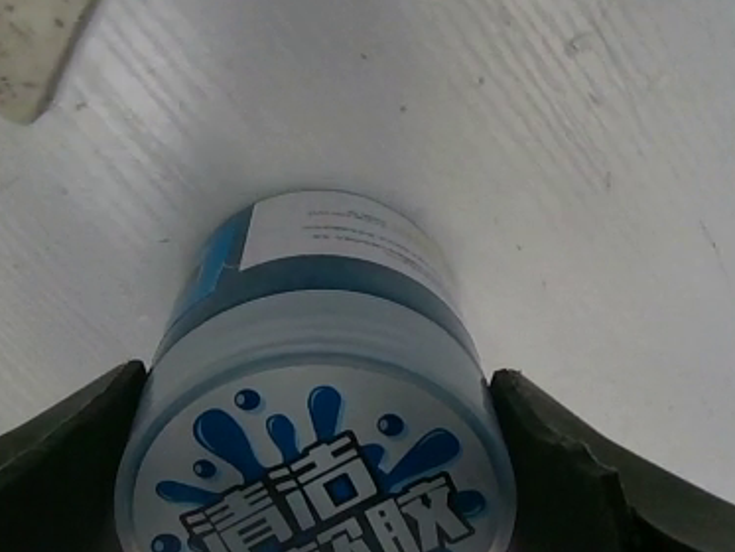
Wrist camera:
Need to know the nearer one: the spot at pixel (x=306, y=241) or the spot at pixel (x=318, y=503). The spot at pixel (x=318, y=503)
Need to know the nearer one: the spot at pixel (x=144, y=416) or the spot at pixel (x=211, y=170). The spot at pixel (x=144, y=416)
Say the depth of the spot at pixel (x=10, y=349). 19.0 cm
